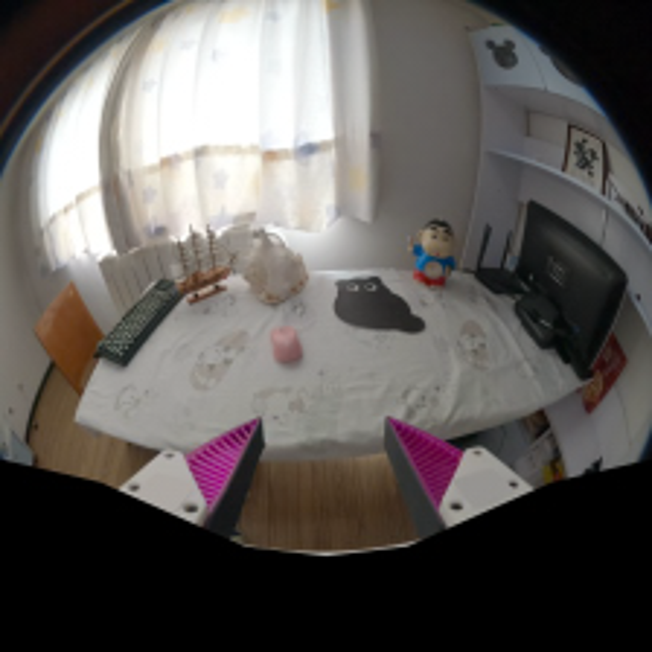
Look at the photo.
Q1. The spot at x=362, y=109 and the spot at x=362, y=184: distance, in centimeters? Leave out the unit.
A1. 37.8

Q2. Which has the larger distance to the camera, the spot at x=362, y=109 or the spot at x=362, y=184?
A2. spot at x=362, y=184

Q3. Depth check: which is nearer the camera, the spot at x=135, y=414 or the spot at x=411, y=318?
A3. spot at x=135, y=414

Q4. I need the actual distance from the spot at x=245, y=155 to the spot at x=135, y=414, not the on-screen one. Use centimeters. Leave out the unit.
A4. 100.1

Q5. Tell me the distance from the viewpoint to the spot at x=260, y=213. Use centimeters. Leave out the unit.
A5. 102.7

Q6. Depth estimate for the spot at x=213, y=333, please. Use centimeters. Leave out the unit.
A6. 68.3

Q7. Tell me the distance from the camera to the spot at x=245, y=155. Use centimeters. Leave out the unit.
A7. 84.0

Q8. Tell me how far it is between the spot at x=260, y=213 and the spot at x=411, y=318. Use centimeters. Leave out the unit.
A8. 77.9

